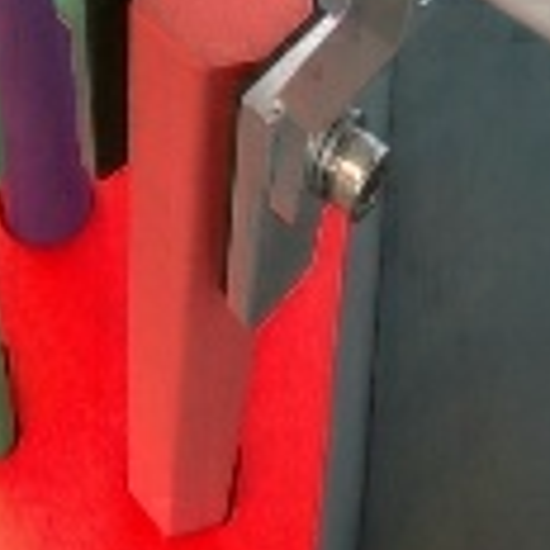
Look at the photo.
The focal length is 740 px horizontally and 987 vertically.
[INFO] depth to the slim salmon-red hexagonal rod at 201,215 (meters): 0.145
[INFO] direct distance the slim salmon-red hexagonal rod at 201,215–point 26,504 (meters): 0.098
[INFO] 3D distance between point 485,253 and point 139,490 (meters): 0.151
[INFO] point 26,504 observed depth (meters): 0.201
